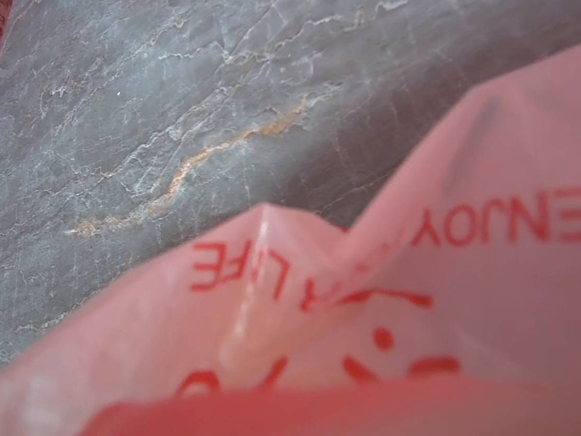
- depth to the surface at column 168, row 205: 18.4 cm
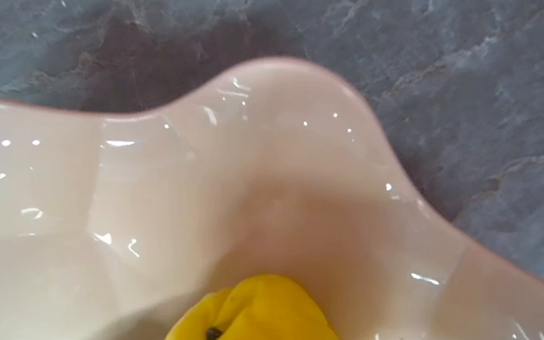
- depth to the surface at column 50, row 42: 15.9 cm
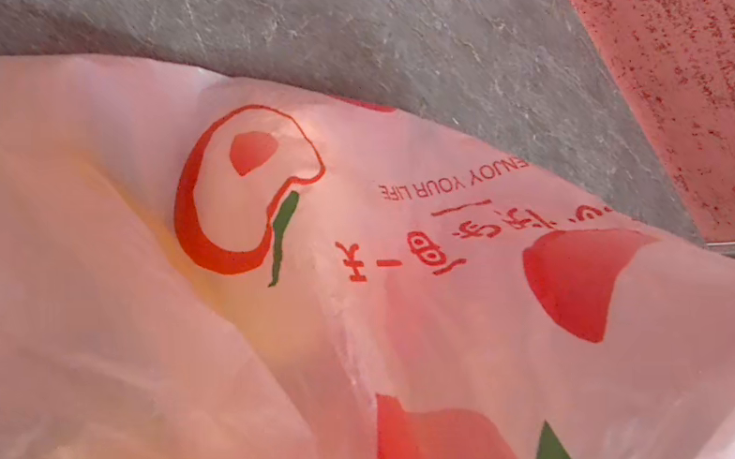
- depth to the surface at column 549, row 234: 19.8 cm
